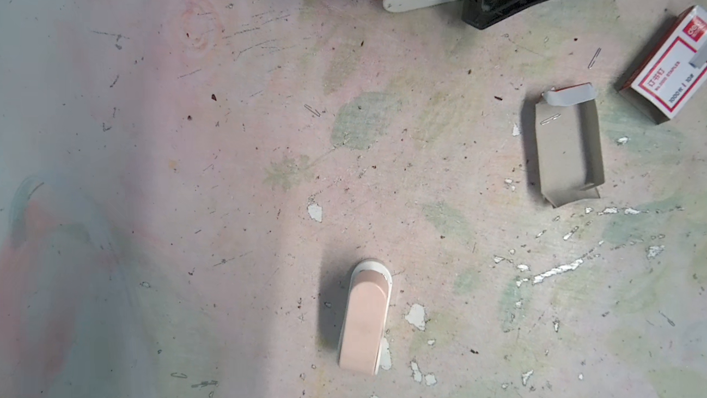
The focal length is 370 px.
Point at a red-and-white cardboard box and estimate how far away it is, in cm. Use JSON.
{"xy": [701, 40], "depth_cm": 20.4}
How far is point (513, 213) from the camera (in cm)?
23.5
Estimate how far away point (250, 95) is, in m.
0.246
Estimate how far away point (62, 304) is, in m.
0.273
